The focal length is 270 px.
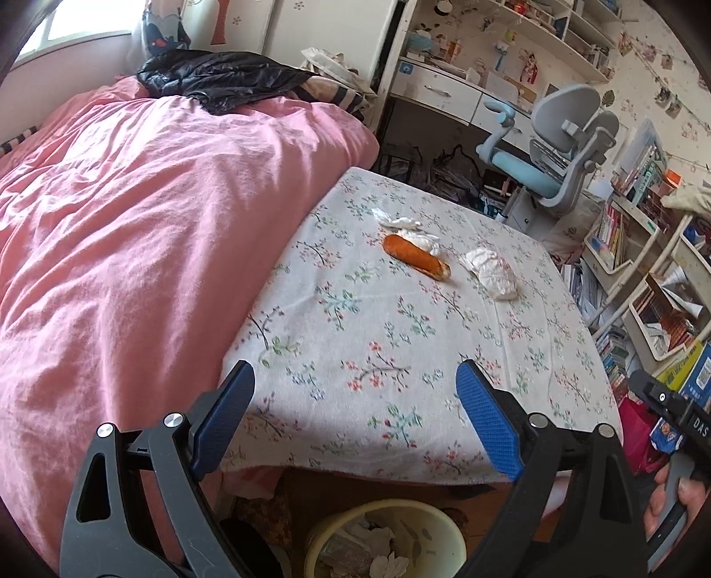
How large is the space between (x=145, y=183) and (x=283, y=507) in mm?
540

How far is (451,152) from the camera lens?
62.01 inches

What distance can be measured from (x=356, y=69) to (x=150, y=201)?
1.191 meters

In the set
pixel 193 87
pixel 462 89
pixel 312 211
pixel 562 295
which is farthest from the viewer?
pixel 462 89

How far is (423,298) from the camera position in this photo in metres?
0.300

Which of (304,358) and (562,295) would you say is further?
(562,295)

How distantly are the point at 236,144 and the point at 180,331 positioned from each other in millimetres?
292

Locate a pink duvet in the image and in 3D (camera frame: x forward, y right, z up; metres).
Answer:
(133, 222), at (0.186, -0.203, 0.062)

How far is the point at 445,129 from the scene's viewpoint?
150.1 centimetres

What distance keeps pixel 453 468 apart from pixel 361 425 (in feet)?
0.327

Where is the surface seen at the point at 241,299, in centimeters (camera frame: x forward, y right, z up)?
(22.3, -9.6, -0.9)

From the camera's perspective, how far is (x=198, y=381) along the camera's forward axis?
0.167 m

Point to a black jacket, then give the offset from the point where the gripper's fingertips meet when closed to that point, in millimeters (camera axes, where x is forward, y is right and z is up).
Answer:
(218, 80), offset (444, -412, 671)

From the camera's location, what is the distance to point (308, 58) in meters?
0.836

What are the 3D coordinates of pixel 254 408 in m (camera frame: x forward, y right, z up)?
(0.173, -0.071, -0.085)

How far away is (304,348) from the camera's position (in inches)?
8.34

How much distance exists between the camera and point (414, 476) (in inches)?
7.88

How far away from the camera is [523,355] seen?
0.902ft

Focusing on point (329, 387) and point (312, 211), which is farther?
point (312, 211)
